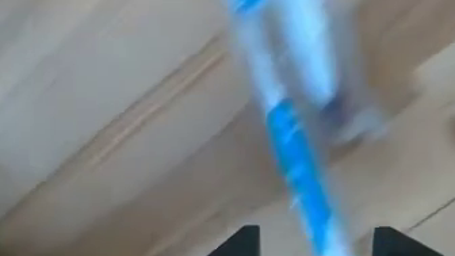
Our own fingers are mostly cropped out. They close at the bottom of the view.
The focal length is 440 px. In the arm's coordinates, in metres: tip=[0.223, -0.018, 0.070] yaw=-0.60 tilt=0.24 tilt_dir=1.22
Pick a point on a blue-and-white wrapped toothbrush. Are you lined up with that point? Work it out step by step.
Blue-and-white wrapped toothbrush: at (291, 156)
Spot straight below the gripper: (310, 200)
Gap right in the image ≈ -0.007 m
Gap up in the image ≈ 0.018 m
Image right, in the arm's axes = (cos(yaw), sin(yaw)) = (cos(-0.60), sin(-0.60)) = (0.825, -0.565)
Image up, in the arm's axes = (-sin(yaw), cos(yaw)) = (0.565, 0.825)
Move = gap right * image right + gap up * image up = -0.007 * (0.825, -0.565) + 0.018 * (0.565, 0.825) = (0.004, 0.019) m
New position = tip + move = (0.223, -0.018) + (0.004, 0.019) = (0.227, 0.001) m
Distance to move = sqrt(0.004^2 + 0.019^2) = 0.019 m
Lined up (within 0.02 m)? 0.019 < 0.02, so yes
